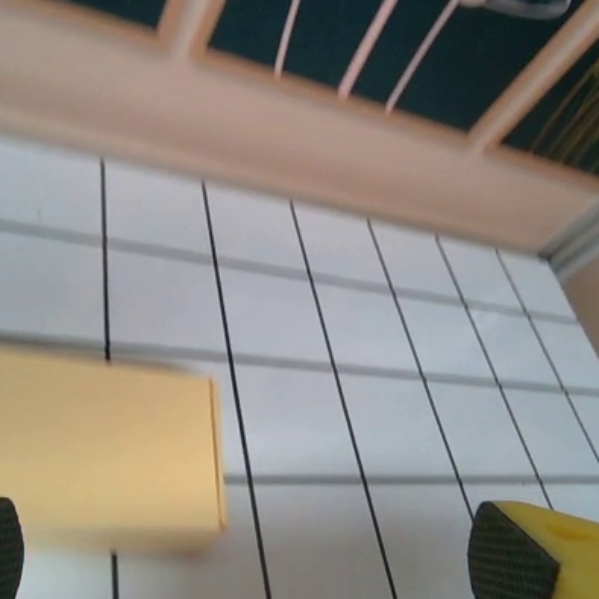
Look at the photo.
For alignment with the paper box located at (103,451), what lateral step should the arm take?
Probably 8.0 centimeters left.
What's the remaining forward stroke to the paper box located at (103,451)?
About 20.7 centimeters along the axis.
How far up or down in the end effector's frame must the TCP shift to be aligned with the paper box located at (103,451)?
Move 15.7 centimeters down.
